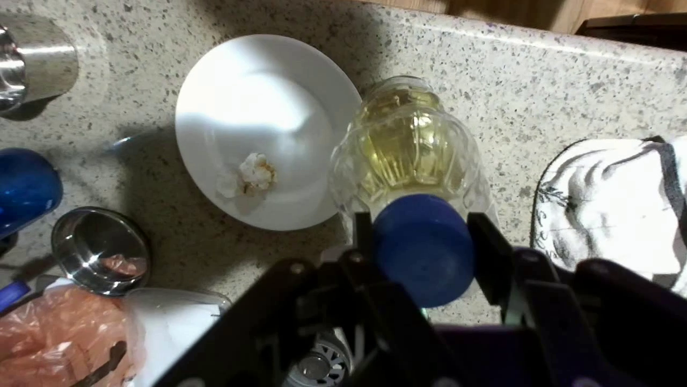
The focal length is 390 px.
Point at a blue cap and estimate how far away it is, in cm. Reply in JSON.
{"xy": [424, 255], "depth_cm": 15.1}
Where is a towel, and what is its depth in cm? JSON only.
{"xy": [612, 209], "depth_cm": 40.0}
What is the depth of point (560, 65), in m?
0.397
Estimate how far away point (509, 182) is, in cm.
44.8
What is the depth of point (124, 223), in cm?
50.1
